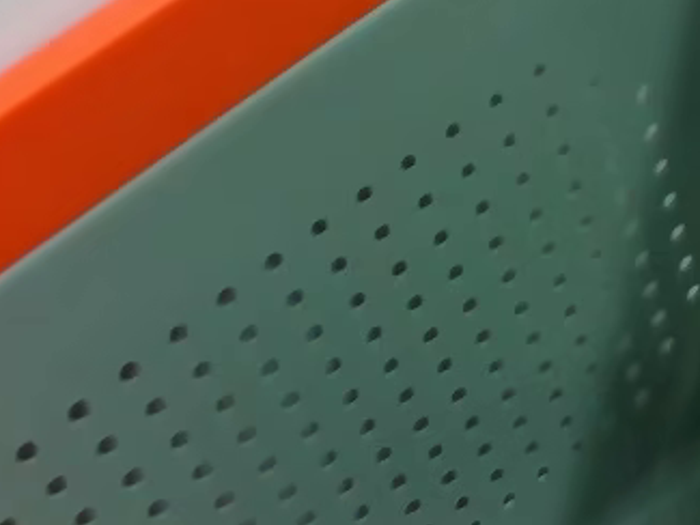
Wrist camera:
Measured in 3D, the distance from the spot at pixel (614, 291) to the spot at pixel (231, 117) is eleven centimetres.
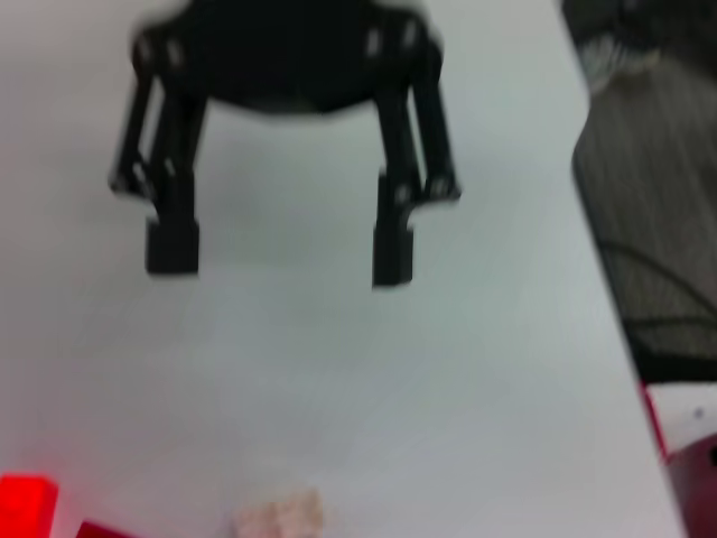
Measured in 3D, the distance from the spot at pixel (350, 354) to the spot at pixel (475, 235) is nine centimetres.
